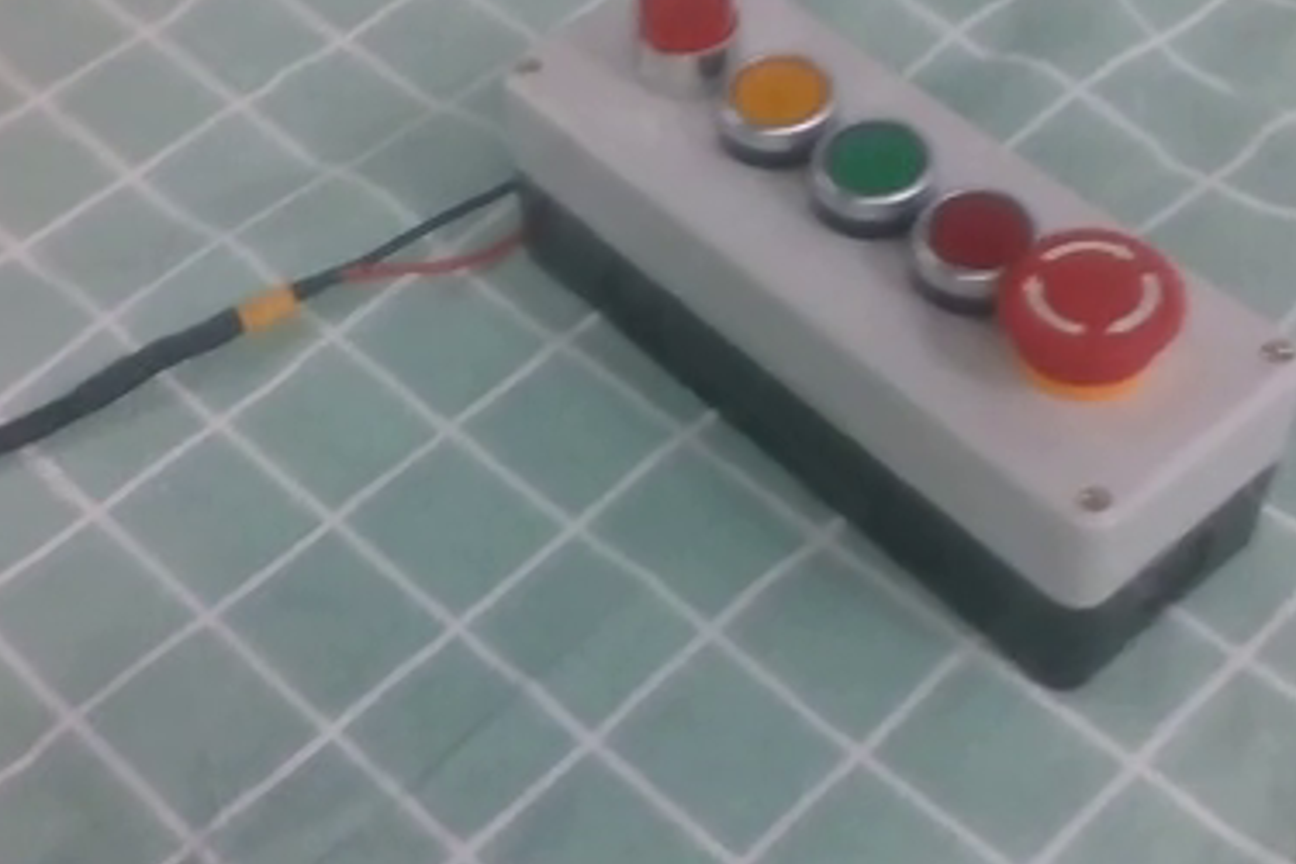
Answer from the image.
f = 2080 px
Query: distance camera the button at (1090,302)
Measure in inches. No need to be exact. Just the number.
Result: 17
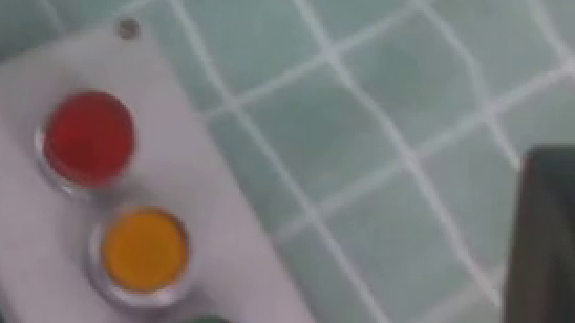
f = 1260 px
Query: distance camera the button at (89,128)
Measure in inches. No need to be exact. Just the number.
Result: 14
